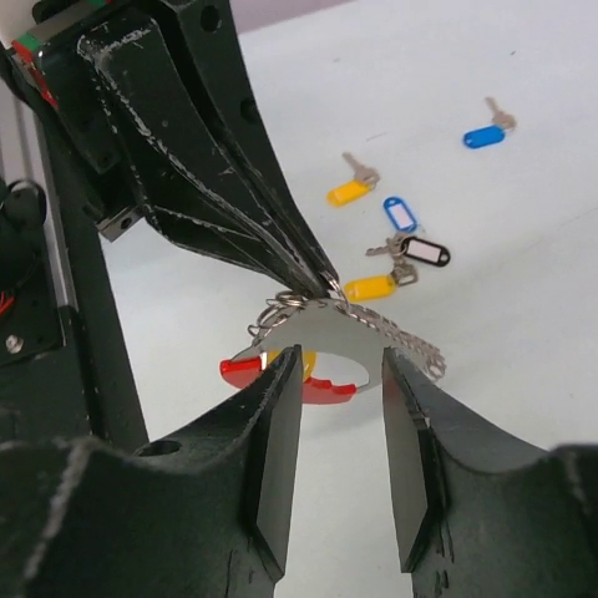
Q: Tell me if the silver key seen at (x=366, y=175) is on the left or right side of the fingertips as seen in the image.
A) right
B) left
A: A
Q: Choose left or right: which side of the blue-tagged key seen at (x=396, y=208) is the hand on in the photo?
A) right
B) left
A: B
Q: Straight-line check: does the yellow key seen at (x=349, y=192) lie within 50 cm of the fingertips?
A) Yes
B) No
A: A
Q: Moving 16 cm along the pointing direction, do the gripper's fingertips undershoot the silver key seen at (x=366, y=175)?
A) No
B) Yes
A: B
